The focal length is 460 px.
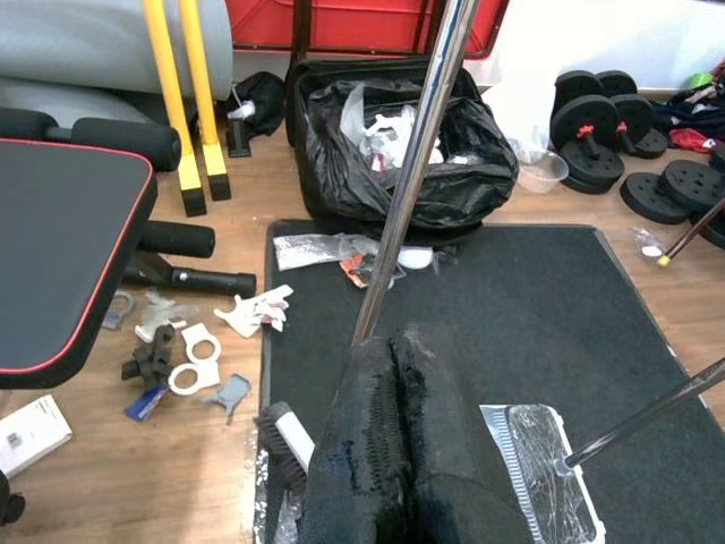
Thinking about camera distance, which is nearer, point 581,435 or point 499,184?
point 581,435

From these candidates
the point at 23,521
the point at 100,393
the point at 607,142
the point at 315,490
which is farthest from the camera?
the point at 607,142

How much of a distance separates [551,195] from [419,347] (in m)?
1.334

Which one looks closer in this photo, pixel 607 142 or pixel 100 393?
pixel 100 393

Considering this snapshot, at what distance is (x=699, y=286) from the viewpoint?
1.126 m

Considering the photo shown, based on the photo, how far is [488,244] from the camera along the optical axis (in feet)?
3.685

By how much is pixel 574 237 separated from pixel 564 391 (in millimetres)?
460

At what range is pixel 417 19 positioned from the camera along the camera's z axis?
1.258 m

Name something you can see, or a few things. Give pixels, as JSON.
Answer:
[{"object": "black rubbish bag", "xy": [397, 158]}, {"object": "red crate", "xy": [364, 23]}]

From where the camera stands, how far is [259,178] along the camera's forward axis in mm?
1194

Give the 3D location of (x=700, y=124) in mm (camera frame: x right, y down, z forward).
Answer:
(1128, -486, 1527)

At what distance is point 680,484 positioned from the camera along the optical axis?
0.797 metres

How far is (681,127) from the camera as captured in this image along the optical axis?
1.532 metres

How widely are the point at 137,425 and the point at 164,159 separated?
18.08 inches

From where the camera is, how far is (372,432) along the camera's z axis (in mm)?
68

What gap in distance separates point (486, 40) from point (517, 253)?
2.209ft

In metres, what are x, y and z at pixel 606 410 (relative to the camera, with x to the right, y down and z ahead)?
(0.464, 0.269, 0.869)

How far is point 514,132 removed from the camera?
1.341 m
